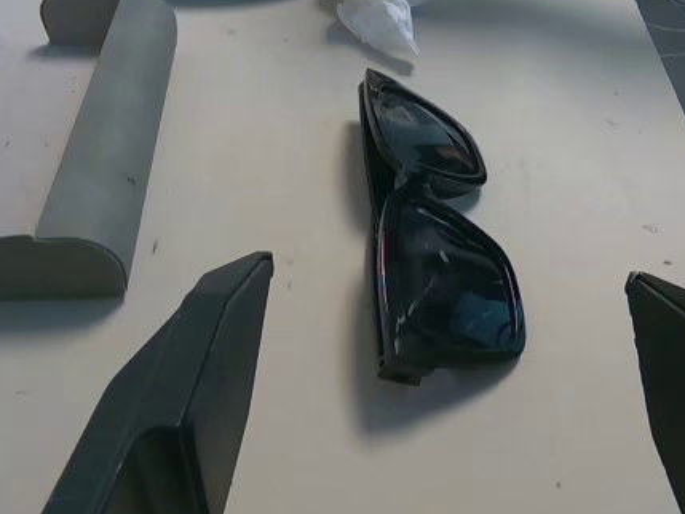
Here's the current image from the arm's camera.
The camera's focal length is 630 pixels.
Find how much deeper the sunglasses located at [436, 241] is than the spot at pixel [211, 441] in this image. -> roughly 12 cm
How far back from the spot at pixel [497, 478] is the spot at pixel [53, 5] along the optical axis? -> roughly 12 cm
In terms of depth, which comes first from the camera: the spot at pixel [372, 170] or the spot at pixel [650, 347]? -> the spot at pixel [650, 347]
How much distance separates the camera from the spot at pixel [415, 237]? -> roughly 21 cm
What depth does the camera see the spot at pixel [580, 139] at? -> roughly 29 cm
